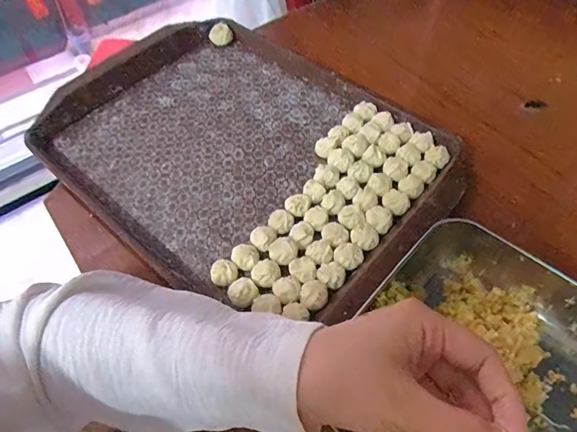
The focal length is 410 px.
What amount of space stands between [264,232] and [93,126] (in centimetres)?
26.1

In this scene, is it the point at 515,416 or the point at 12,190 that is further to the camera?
the point at 12,190

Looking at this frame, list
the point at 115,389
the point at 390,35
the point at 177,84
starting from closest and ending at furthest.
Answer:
1. the point at 115,389
2. the point at 177,84
3. the point at 390,35

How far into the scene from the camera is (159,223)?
0.393 meters

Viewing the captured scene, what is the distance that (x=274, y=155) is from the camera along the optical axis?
17.20 inches

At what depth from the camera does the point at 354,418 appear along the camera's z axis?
20.8cm

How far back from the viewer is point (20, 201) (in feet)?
4.754

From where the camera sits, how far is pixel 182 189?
0.416m

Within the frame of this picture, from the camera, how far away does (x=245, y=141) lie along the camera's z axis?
449 millimetres

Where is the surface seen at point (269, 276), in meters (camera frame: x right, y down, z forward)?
(-0.016, 0.051, 0.347)

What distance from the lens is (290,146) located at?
1.460 feet

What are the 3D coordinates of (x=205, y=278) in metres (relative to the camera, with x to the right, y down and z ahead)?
(-0.072, 0.054, 0.355)

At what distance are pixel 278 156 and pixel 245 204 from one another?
0.228ft

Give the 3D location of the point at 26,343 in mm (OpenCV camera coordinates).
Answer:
(-176, 86, 275)

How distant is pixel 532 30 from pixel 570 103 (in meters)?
0.168

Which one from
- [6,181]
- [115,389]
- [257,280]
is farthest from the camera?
[6,181]

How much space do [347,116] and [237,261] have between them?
21.3 cm

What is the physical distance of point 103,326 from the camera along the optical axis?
0.886ft

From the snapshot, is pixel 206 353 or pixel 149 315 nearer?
pixel 206 353

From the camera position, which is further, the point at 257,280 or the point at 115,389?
the point at 257,280

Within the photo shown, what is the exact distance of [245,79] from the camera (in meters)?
0.510

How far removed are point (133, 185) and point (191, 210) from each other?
0.237 ft

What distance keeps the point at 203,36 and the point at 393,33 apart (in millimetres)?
352
